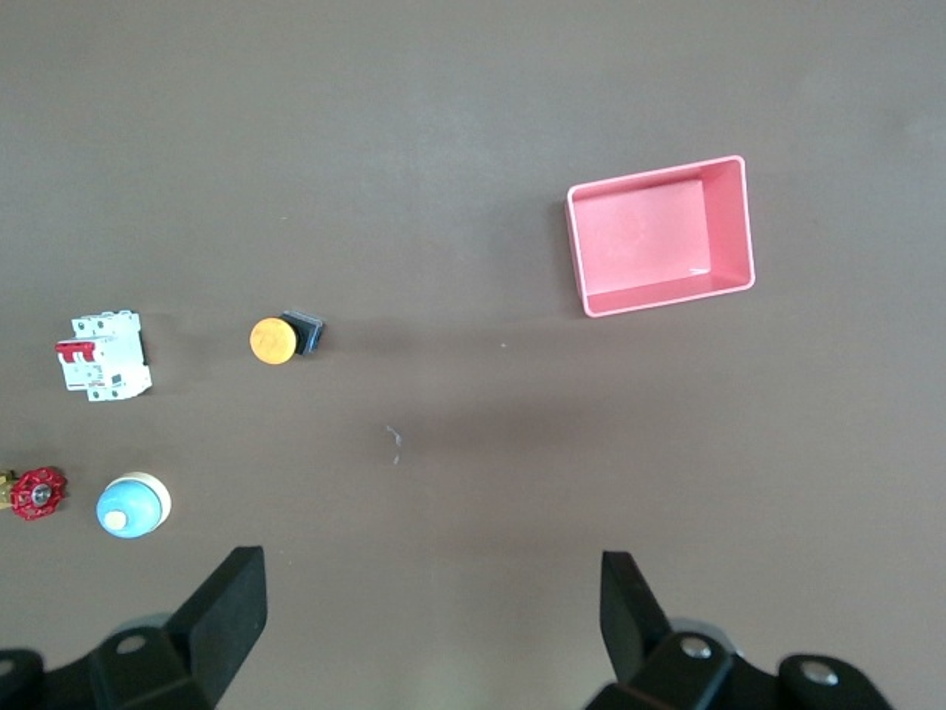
wrist-cam TCP alignment to the yellow button ... left by 6.0 inches and up by 1.6 inches
the pink bin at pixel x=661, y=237 horizontal side vs hand ... right
the yellow button depth value ... 18.6 inches
